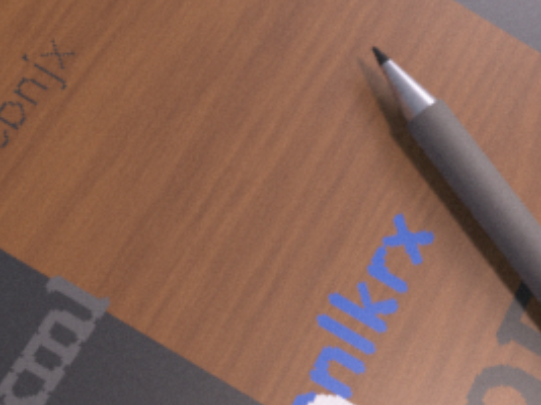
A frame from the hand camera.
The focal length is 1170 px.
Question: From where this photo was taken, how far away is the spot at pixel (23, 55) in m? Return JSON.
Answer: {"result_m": 0.189}

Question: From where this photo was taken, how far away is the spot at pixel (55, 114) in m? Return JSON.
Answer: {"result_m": 0.186}

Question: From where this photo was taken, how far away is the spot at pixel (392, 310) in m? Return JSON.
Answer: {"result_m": 0.185}

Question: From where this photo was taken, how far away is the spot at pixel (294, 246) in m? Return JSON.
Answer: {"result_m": 0.186}

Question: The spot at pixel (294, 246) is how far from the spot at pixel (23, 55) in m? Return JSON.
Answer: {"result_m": 0.053}

